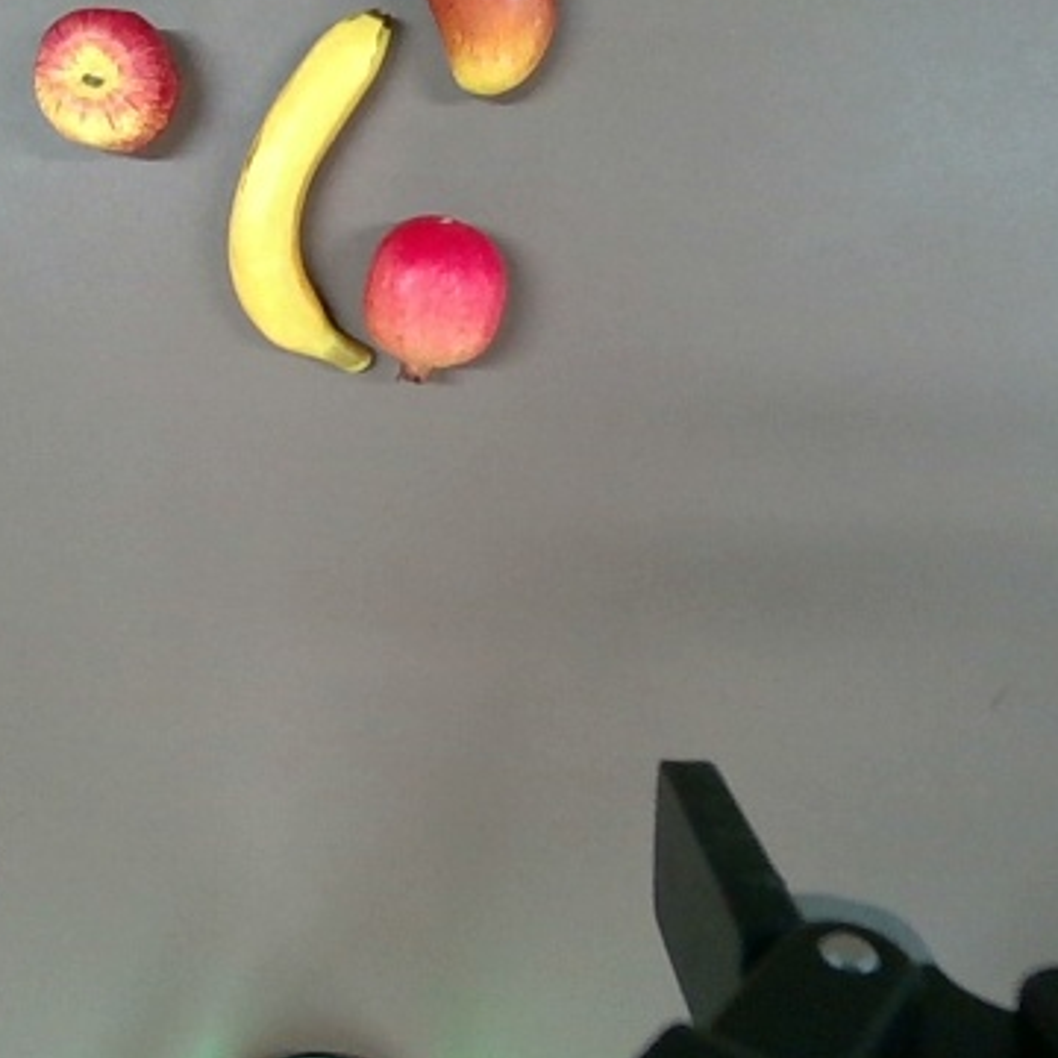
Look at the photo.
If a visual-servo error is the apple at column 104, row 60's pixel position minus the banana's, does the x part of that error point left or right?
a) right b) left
b

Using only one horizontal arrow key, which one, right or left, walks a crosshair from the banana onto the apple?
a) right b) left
b

